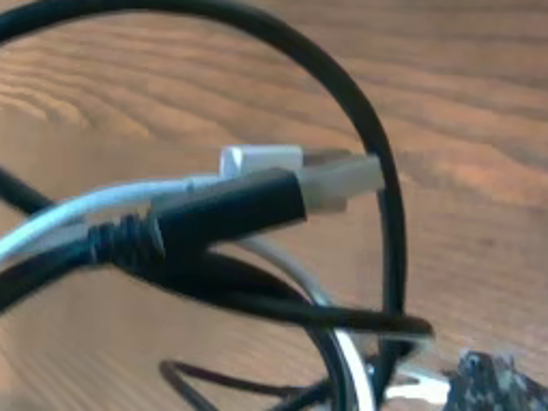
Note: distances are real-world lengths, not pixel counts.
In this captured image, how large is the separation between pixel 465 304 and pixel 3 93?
43.8 cm

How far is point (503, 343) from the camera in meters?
0.27

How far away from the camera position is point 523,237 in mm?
269

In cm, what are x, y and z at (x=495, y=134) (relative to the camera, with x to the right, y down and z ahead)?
(8.1, -2.7, 28.3)

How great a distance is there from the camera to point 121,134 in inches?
17.35

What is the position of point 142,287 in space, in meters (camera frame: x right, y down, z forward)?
(-0.076, 0.047, 0.395)

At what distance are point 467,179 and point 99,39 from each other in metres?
0.30

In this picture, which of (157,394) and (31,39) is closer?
(157,394)

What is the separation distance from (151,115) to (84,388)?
0.560 ft

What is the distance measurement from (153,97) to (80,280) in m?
0.13

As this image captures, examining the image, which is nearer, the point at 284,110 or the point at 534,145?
the point at 534,145

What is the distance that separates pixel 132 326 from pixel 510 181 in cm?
21.8

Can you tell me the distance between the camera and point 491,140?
284mm

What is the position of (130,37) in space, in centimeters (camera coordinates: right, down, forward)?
(-9.7, -11.3, 45.7)

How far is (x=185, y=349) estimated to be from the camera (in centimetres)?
36.3

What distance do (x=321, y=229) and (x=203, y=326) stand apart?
0.08m

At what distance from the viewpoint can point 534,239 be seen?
266 mm

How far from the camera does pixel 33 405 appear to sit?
0.44 metres

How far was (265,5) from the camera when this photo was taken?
14.93 inches

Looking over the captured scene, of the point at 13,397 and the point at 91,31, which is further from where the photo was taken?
the point at 91,31

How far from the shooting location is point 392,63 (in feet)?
1.05

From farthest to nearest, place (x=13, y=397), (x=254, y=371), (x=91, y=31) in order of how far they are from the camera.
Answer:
(x=91, y=31) > (x=13, y=397) > (x=254, y=371)

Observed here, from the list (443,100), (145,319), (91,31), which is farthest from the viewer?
(91,31)
